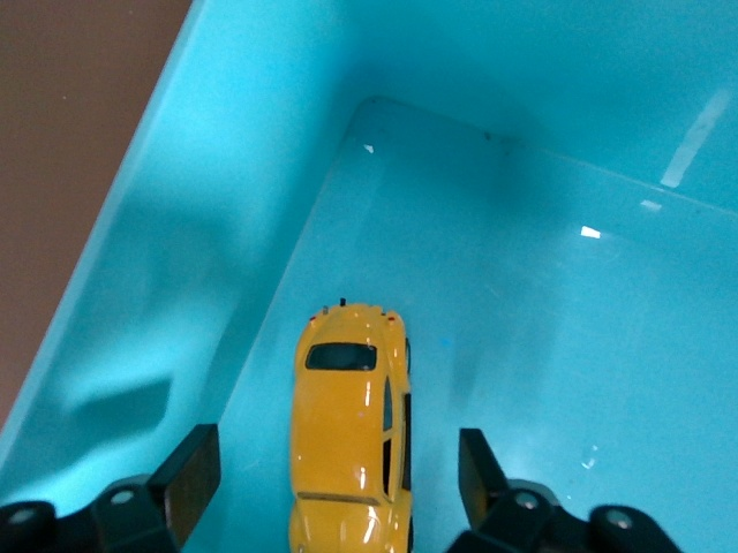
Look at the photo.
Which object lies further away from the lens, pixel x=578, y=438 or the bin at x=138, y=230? That would be pixel x=578, y=438.
